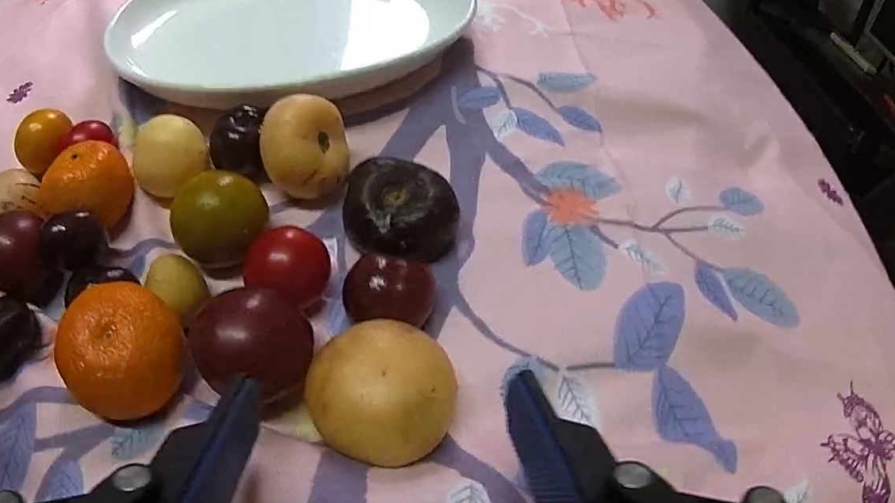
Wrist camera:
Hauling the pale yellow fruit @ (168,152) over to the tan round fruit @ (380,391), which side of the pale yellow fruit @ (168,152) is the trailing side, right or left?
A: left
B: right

A: left

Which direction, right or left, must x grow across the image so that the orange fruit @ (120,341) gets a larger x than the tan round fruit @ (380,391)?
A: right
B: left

B: left

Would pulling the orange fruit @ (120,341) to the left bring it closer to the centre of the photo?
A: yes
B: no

B: no

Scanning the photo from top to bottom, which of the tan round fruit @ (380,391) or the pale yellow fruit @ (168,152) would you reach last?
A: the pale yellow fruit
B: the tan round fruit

B: the tan round fruit

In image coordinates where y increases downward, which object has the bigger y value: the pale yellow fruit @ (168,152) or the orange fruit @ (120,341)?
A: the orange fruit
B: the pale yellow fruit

A: the orange fruit

